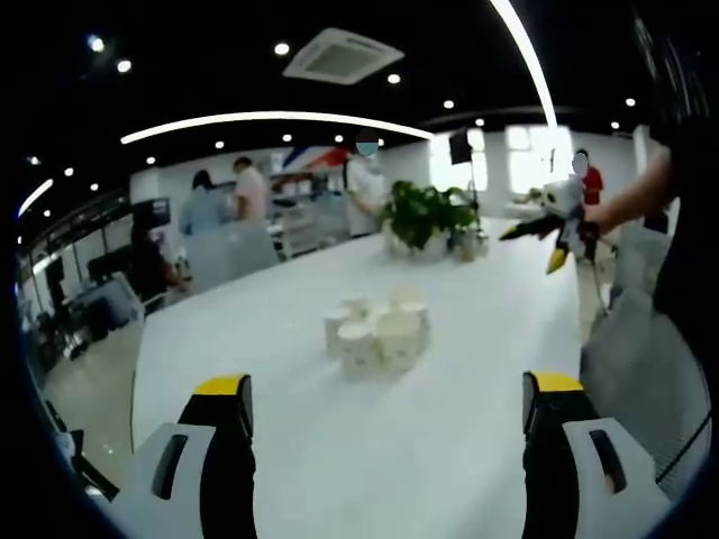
Looking at this photo, is pixel (319, 466) or pixel (260, 161) farther from where the picture was taken? Pixel (260, 161).
Say which is nearer to the lens: pixel (427, 162) or pixel (576, 285). Pixel (576, 285).
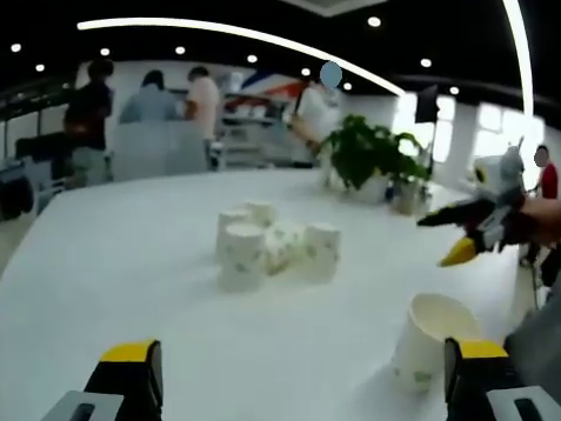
Looking at this photo, is pixel (411, 167) or pixel (306, 118) farther from where the picture was taken? Pixel (306, 118).
Say which is nearer to the lens: pixel (166, 180) or pixel (255, 372). Pixel (255, 372).
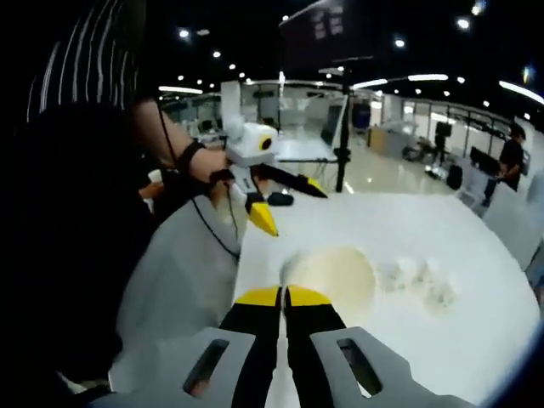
Looking at this photo, is pixel (228, 322) or pixel (428, 230) farther from where the picture was taken? Pixel (428, 230).
Say which is nearer to the lens: pixel (337, 71) or pixel (410, 176). Pixel (410, 176).
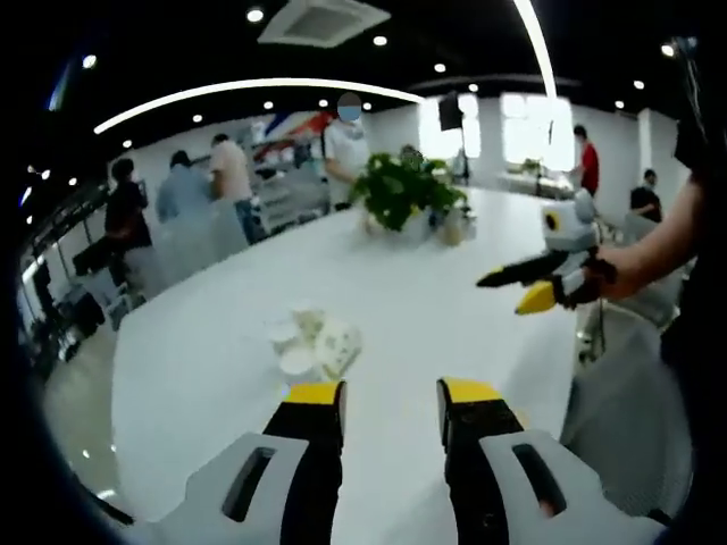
Looking at this photo, is pixel (563, 130) or pixel (248, 228) farther from where the picture was taken? Pixel (563, 130).
Say which is nearer to the lens: pixel (379, 158) or pixel (442, 294). Pixel (442, 294).
